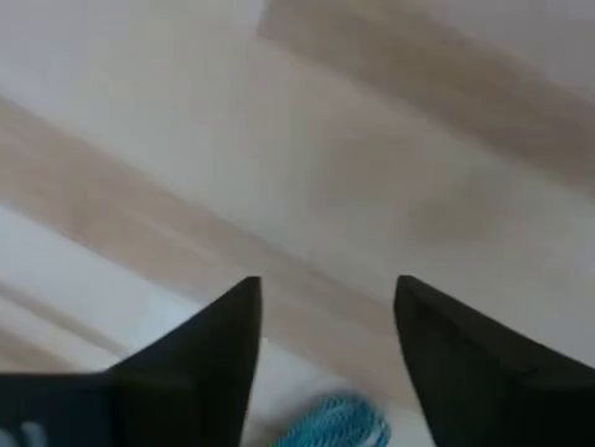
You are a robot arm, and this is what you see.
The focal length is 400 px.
Estimate how far from the lens the spot at pixel (490, 284) is. Reply in plain English.
The camera sees the spot at pixel (490, 284) at a depth of 125 mm.
Estimate how far from the lens the spot at pixel (130, 92) is. Reply in plain English.
The camera sees the spot at pixel (130, 92) at a depth of 123 mm.
Estimate how far from the lens the spot at pixel (533, 140) is. Reply in plain English.
The camera sees the spot at pixel (533, 140) at a depth of 107 mm.
Estimate how far from the lens the spot at pixel (140, 143) is. Reply in plain English.
The camera sees the spot at pixel (140, 143) at a depth of 130 mm.
